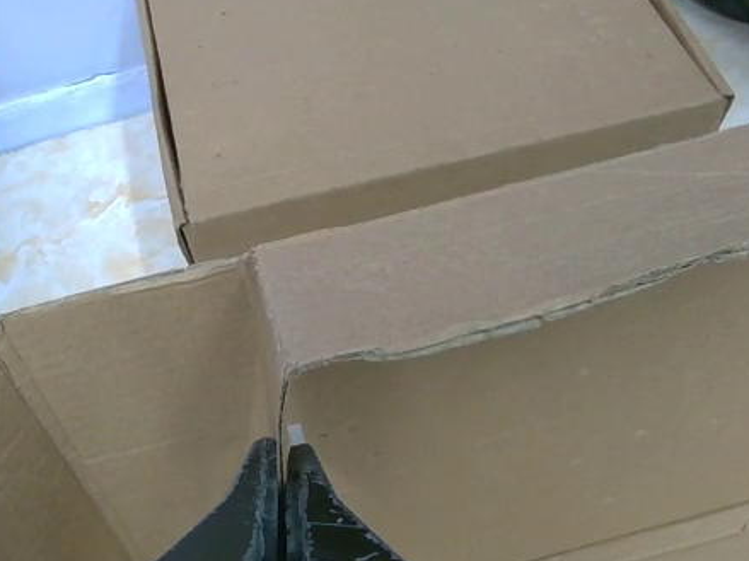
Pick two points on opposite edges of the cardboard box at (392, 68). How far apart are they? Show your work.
True span ≈ 26.2 cm
Edge pixels: (159, 127), (665, 1)
Span in the image = sqrt((665 - 159)^2 + (127 - 1)^2) = 521 px
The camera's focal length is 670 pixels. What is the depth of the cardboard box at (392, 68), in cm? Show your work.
Depth = focal length * true span / span in the image = 670 * 26.2 / 521 = 33.7 cm
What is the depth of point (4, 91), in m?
0.427
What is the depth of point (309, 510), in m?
0.104
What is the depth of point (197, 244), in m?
0.309
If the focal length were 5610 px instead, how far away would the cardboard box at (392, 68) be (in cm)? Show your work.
Depth = focal length * true span / span in the image = 5610 * 26.2 / 521 = 282.1 cm
